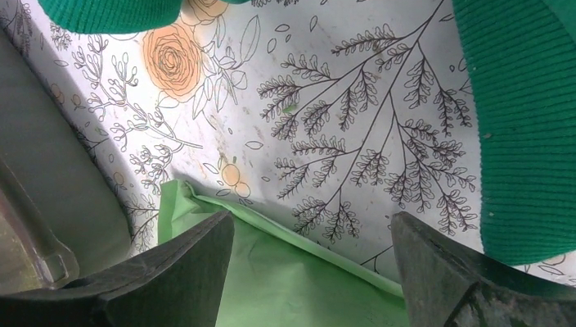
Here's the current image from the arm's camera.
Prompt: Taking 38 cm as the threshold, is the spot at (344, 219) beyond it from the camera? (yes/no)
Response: no

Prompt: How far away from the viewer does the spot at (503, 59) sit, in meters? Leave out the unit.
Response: 0.087

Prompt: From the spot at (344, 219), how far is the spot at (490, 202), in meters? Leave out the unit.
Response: 0.075

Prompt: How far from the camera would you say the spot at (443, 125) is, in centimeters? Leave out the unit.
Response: 12.7

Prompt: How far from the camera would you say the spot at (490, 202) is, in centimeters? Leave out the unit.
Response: 9.3

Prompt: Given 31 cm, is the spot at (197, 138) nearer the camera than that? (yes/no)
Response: yes

